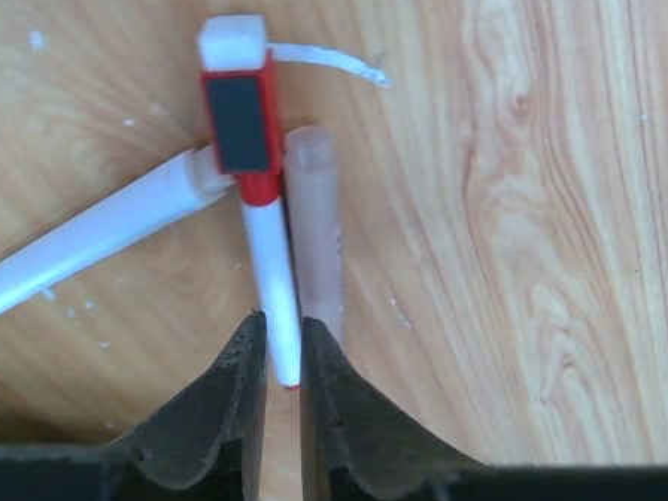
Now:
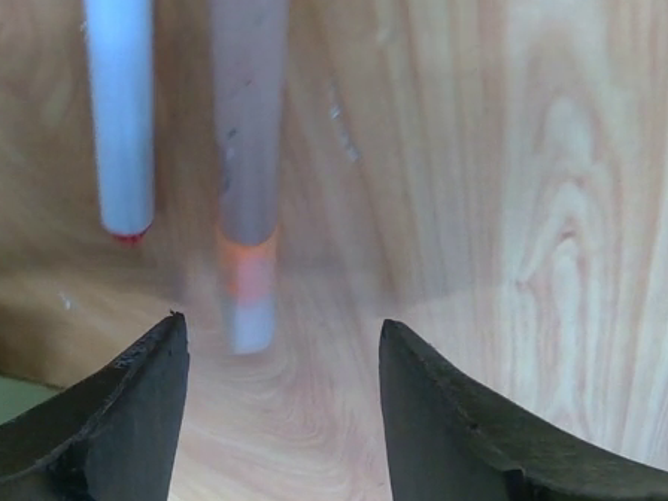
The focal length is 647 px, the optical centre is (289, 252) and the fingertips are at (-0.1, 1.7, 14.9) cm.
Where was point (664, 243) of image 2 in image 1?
[641, 366]
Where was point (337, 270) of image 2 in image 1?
[408, 398]
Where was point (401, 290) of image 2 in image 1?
[457, 408]
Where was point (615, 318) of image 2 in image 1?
[624, 421]
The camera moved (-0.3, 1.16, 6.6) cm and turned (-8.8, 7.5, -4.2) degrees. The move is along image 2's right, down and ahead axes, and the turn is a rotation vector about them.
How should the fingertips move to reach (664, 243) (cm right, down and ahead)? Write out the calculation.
In image 1: (641, 366)
Lens distortion: small
Corrected for the turn = (641, 366) rotated by (8.8, -7.5, 4.2) degrees = (528, 282)
Shift in x = 528 − 664 = -136 px
Pixels from centre = 528 − 289 = 239 px
Depth = (focal length × move right − pixels from centre × move ahead) / shift = (647 × (-0.3) − 239 × 6.6) / (-136) = (-194.1 − 1577.4) / (-136) = -1771.5 / (-136) = 13.0 cm
Right of the camera = (x − centre x) × depth / focal length = (664 − 289) × 13.0 / 647 = 7.5 cm
Down from the camera = (y − centre y) × depth / focal length = (243 − 252) × 13.0 / 647 = -0.2 cm
From the fingertips = (right, down, depth) − fingertips = (7.5, -0.2, 13.0) − (-0.1, 1.7, 14.9) = (7.6, -1.9, -1.9) cm
Between the fingers? no
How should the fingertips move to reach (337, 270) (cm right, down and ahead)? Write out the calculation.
In image 1: (408, 398)
Lens distortion: small
Corrected for the turn = (408, 398) rotated by (8.8, -7.5, 4.2) degrees = (313, 300)
Shift in y = 300 − 270 = 30 px
Pixels from centre = 300 − 252 = 48 px
Depth = (focal length × move down − pixels from centre × move ahead) / shift = (647 × 1.16 − 48 × 6.6) / 30 = (750.52 − 316.8) / 30 = 433.72 / 30 = 14.5 cm
Right of the camera = (x − centre x) × depth / focal length = (337 − 289) × 14.5 / 647 = 1.1 cm
Down from the camera = (y − centre y) × depth / focal length = (270 − 252) × 14.5 / 647 = 0.4 cm
From the fingertips = (right, down, depth) − fingertips = (1.1, 0.4, 14.5) − (-0.1, 1.7, 14.9) = (1.2, -1.3, -0.4) cm
Between the fingers? maybe
